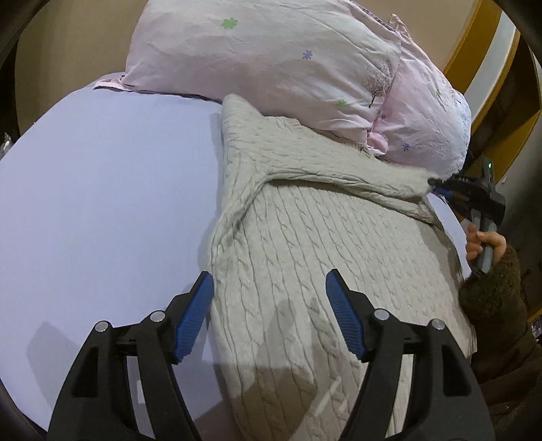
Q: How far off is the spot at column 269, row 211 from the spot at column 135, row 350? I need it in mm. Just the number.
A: 146
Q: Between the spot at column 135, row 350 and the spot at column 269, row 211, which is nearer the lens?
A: spot at column 135, row 350
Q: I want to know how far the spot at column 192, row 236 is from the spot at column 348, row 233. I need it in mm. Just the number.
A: 153
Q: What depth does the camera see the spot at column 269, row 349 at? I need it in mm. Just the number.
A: 106
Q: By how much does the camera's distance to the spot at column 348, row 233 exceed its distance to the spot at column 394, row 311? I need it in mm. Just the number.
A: 47
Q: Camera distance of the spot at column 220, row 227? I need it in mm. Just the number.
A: 145
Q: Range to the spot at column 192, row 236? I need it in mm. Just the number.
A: 142
